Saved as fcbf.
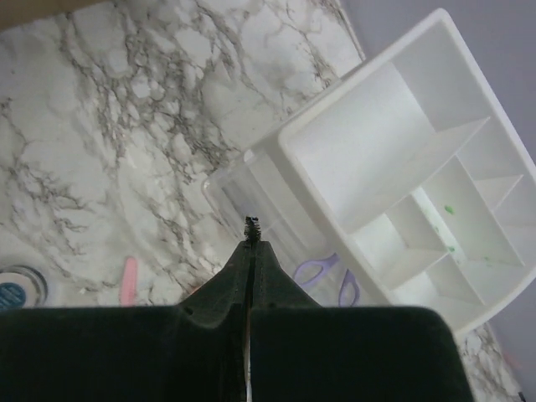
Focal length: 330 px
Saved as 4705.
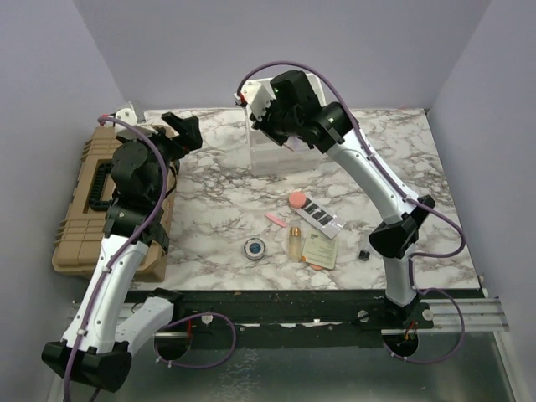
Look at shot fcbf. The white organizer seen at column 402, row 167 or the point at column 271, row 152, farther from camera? white organizer seen at column 402, row 167
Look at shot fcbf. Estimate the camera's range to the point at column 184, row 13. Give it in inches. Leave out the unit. 17.7
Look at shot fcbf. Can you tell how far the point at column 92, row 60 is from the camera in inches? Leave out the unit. 16.1
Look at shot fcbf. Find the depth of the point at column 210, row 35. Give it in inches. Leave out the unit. 18.2
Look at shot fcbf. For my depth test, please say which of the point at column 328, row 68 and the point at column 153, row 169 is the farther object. point at column 328, row 68
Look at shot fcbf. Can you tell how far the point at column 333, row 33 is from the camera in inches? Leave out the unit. 21.0
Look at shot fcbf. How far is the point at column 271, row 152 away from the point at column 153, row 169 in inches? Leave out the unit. 9.0
